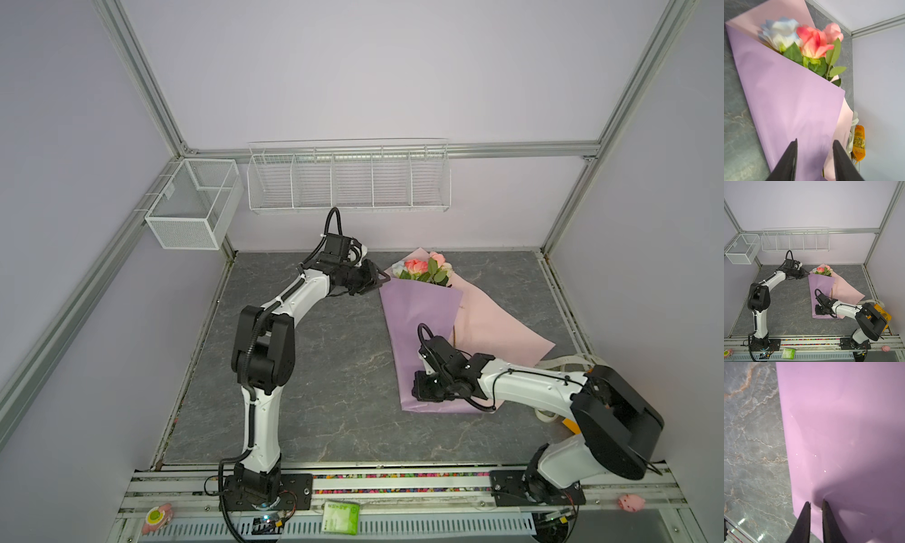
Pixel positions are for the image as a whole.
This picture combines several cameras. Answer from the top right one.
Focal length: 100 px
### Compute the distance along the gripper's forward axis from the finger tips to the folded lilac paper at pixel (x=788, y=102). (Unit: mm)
~90 mm

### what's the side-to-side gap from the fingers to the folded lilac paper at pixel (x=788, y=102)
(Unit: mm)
Left: 41 mm

